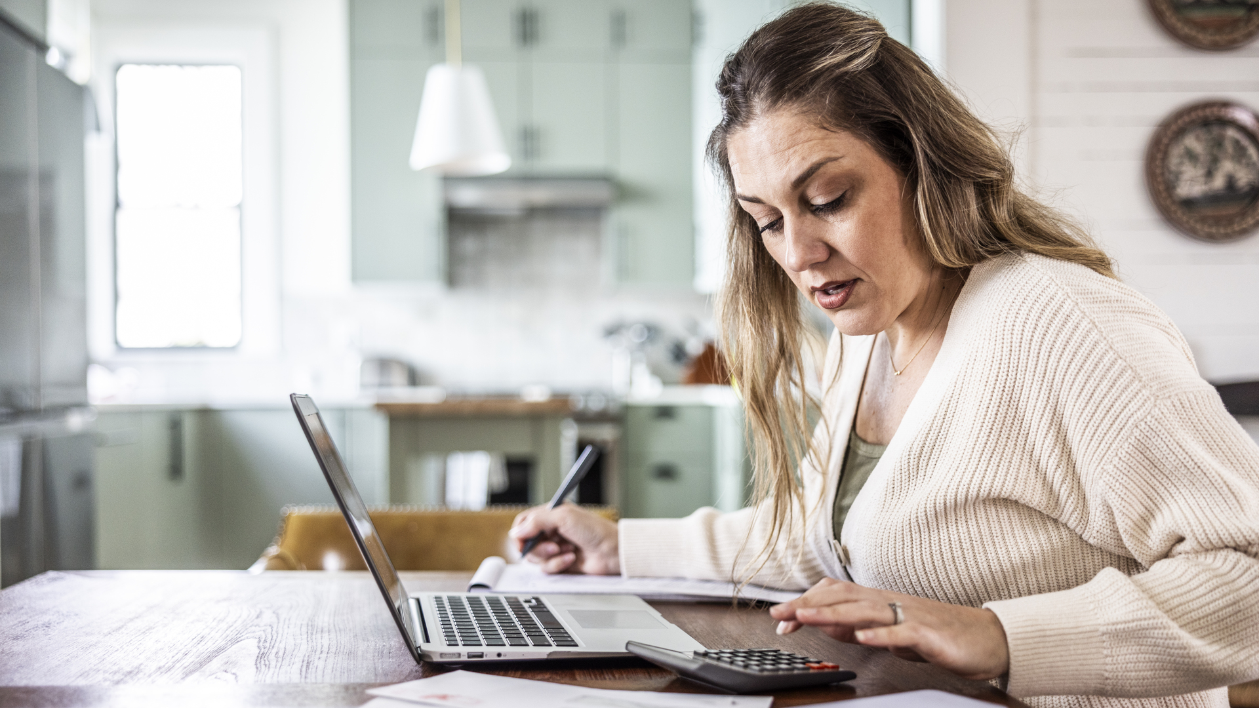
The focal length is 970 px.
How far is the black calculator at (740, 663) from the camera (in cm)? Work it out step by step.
Endpoints: (649, 661), (855, 673)
True span ≈ 15.4 cm
Span in the image = √((855 - 649)² + (673 - 661)²) = 206 px
Distance = focal length × true span / span in the image = 970 × 15.4 / 206 = 72.5 cm
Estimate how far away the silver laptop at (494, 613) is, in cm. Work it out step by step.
Endpoints: (292, 401), (702, 650)
True span ≈ 45.0 cm
Span in the image = √((702 - 292)² + (650 - 401)²) = 480 px
Distance = focal length × true span / span in the image = 970 × 45.0 / 480 = 90.9 cm
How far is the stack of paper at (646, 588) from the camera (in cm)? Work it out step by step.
Endpoints: (471, 578), (800, 593)
True span ≈ 39.7 cm
Span in the image = √((800 - 471)² + (593 - 578)²) = 329 px
Distance = focal length × true span / span in the image = 970 × 39.7 / 329 = 117.0 cm
